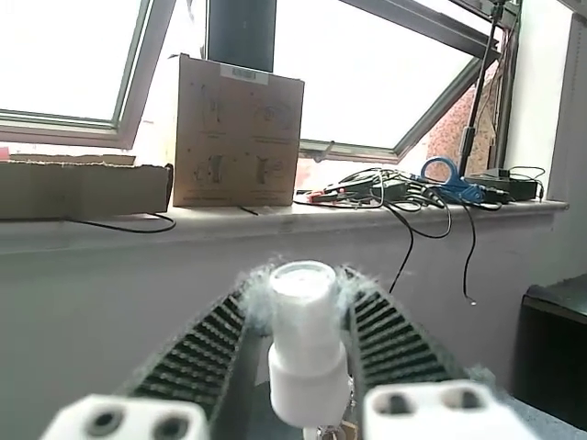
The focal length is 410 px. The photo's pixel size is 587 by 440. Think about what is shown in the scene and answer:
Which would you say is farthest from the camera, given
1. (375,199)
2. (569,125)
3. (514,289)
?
(569,125)

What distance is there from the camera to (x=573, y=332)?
1.17 meters

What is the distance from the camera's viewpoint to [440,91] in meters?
1.32

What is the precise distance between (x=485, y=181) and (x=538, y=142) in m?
0.41

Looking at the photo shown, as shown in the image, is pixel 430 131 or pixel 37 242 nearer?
pixel 37 242

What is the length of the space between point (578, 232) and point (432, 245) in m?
0.87

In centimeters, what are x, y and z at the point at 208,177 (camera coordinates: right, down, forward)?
(-10.8, -5.4, 52.6)

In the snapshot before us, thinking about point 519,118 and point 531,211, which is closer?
point 531,211

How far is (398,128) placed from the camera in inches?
49.13

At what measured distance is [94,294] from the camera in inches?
17.69

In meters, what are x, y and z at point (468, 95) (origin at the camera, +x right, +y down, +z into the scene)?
(0.549, -0.391, 1.301)

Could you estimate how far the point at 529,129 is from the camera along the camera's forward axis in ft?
4.17

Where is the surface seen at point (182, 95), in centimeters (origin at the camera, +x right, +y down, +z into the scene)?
(-12.9, -14.5, 48.1)

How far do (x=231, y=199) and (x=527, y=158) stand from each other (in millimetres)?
1087

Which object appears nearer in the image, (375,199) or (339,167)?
(375,199)

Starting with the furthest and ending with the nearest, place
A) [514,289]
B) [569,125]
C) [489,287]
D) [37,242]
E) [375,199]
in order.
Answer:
[569,125], [514,289], [489,287], [375,199], [37,242]

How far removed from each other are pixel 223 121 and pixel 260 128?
5.2cm

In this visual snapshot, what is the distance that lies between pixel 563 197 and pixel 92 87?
132.2 cm

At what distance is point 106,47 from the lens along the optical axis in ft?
2.46

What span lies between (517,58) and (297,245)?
112.1 centimetres

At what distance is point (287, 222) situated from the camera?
57.7 cm

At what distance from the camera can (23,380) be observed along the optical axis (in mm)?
415

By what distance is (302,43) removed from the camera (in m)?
0.97
